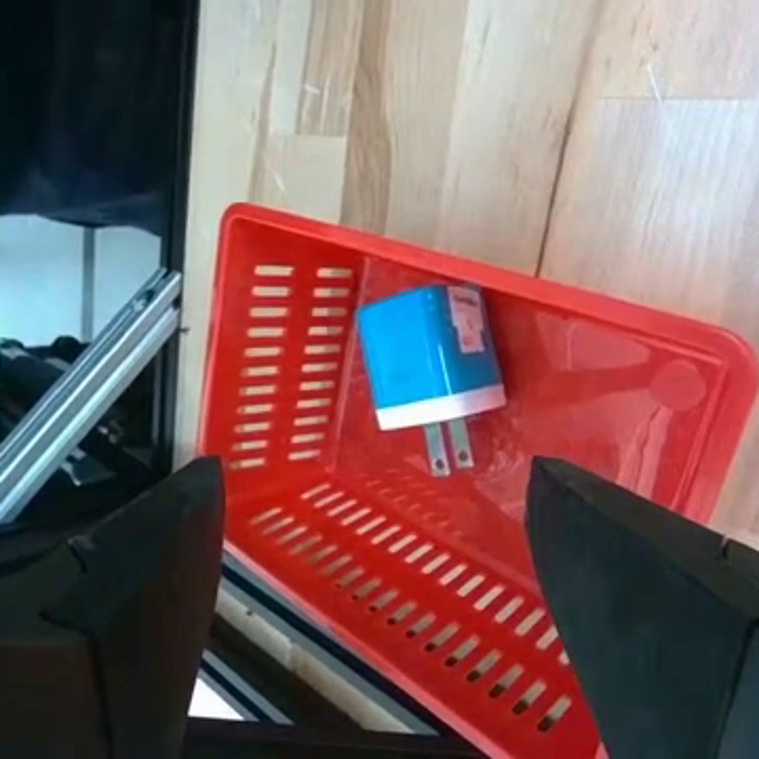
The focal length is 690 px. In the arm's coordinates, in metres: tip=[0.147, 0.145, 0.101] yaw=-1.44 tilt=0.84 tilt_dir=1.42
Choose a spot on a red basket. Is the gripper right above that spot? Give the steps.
Red basket: at (384, 545)
Where the gripper would land: (659, 405)
Offset right in the picture ≈ -0.078 m
Offset up in the picture ≈ -0.056 m
Picture right, in the arm's axes = (cos(yaw), sin(yaw)) = (cos(-1.44), sin(-1.44)) = (0.130, -0.991)
Picture up, in the arm's axes = (-sin(yaw), cos(yaw)) = (0.991, 0.130)
Move = offset right * picture right + offset up * picture up = -0.078 * (0.130, -0.991) + (-0.056) * (0.991, 0.130) = (-0.066, 0.070) m
Target = tip + move = (0.147, 0.145) + (-0.066, 0.070) = (0.081, 0.215) m
Length of the move = sqrt((-0.066)^2 + 0.070^2) = 0.096 m
Lined up (within 0.02 m)? 0.096 >= 0.02, so no
